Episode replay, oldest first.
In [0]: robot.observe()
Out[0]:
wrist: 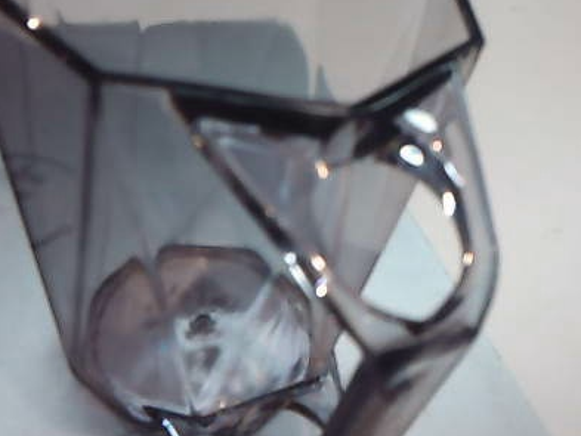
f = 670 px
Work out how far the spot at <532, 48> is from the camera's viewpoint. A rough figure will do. 357 millimeters
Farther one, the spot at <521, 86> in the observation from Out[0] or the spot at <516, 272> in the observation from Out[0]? the spot at <521, 86> in the observation from Out[0]
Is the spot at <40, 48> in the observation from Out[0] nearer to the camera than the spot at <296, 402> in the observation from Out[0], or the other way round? the spot at <40, 48> in the observation from Out[0]
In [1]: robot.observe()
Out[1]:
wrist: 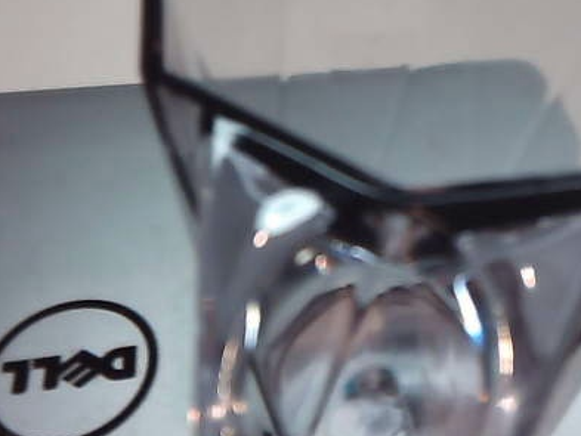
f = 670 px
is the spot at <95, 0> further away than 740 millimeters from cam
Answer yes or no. no
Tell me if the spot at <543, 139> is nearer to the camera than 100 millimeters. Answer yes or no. no
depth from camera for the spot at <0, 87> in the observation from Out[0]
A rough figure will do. 100 millimeters
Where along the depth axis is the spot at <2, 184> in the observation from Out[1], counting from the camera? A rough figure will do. 209 millimeters
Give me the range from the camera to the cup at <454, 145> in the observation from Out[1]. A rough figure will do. 217 millimeters
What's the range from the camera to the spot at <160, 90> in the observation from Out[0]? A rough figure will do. 82 millimeters
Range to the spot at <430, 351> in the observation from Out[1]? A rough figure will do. 160 millimeters
